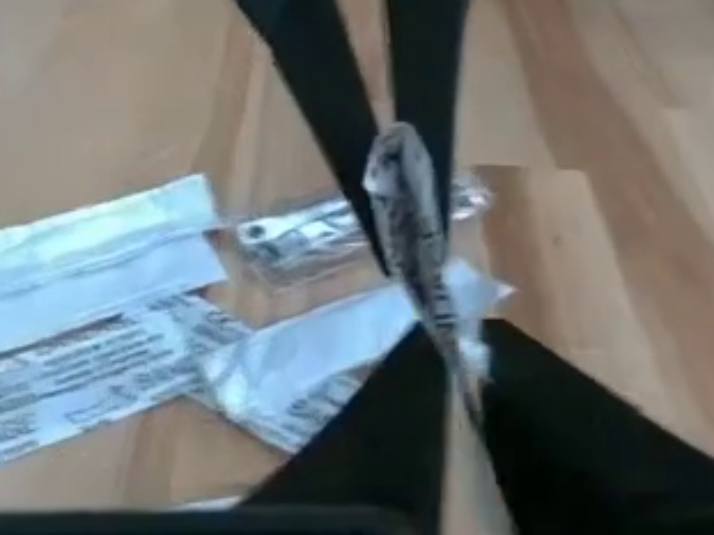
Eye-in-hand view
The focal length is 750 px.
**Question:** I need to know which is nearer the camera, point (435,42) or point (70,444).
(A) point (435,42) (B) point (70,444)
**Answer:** (A)

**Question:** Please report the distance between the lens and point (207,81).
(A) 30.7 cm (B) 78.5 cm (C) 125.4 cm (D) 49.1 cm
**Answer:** (A)

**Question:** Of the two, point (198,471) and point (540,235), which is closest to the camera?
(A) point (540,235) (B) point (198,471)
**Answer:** (B)

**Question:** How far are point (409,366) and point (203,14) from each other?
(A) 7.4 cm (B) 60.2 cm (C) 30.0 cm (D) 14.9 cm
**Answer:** (C)

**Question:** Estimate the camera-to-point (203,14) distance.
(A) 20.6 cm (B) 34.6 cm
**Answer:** (B)

